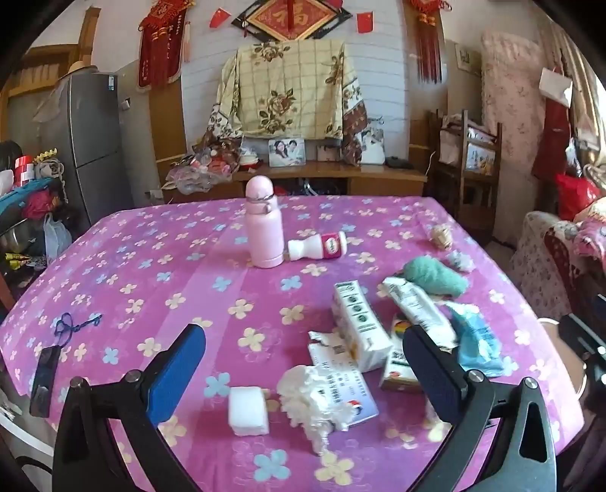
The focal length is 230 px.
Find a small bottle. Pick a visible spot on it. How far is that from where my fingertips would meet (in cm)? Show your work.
Where the fingertips would meet: pixel (301, 320), depth ≈ 13.1 cm
Small bottle: pixel (320, 246), depth ≈ 39.4 cm
Ahead = object depth - fingertip depth = 39.4 - 13.1 = 26.3 cm
Right of the fingertips ≈ 3.2 cm
Down from the fingertips ≈ -5.7 cm
Distance = sqrt(ahead^2 + right^2 + down^2) = sqrt(26.3^2 + 3.2^2 + (-5.7)^2) = 27.1 cm
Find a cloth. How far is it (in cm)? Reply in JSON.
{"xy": [297, 87], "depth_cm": 122.7}
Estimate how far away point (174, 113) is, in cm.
143.1
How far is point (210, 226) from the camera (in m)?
0.60
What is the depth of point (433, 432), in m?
0.14
